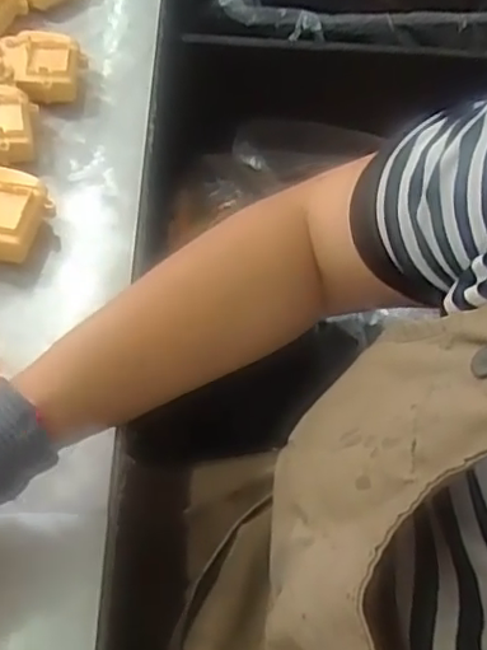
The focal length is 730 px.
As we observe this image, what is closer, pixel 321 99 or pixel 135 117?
pixel 135 117

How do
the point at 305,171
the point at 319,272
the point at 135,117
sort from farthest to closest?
the point at 305,171
the point at 135,117
the point at 319,272

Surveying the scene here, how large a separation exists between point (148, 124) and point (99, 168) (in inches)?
2.84

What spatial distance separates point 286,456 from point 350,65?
650 millimetres

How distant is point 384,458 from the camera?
0.28 meters

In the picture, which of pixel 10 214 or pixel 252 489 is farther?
pixel 252 489

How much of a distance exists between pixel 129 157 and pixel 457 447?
410mm

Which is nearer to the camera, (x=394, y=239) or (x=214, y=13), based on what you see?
(x=394, y=239)

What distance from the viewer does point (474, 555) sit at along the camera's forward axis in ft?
0.85

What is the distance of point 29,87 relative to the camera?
1.906 feet

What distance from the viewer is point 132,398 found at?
1.161ft

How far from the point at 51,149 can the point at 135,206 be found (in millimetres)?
84

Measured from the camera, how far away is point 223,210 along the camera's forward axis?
88.7 cm

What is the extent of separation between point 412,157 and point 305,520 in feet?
0.56

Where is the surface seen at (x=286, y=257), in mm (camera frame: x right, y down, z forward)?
(22, -35, 382)

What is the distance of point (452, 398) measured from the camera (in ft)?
0.89

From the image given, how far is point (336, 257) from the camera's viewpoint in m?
0.38

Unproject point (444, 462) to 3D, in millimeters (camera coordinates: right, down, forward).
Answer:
(71, 49, 259)

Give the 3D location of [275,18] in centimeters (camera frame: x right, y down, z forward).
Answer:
(3.8, -37.0, 89.6)

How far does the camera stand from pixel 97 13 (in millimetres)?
715

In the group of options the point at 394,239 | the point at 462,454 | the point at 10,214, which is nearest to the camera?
the point at 462,454

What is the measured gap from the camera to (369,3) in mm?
1289

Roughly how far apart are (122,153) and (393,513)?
16.05 inches
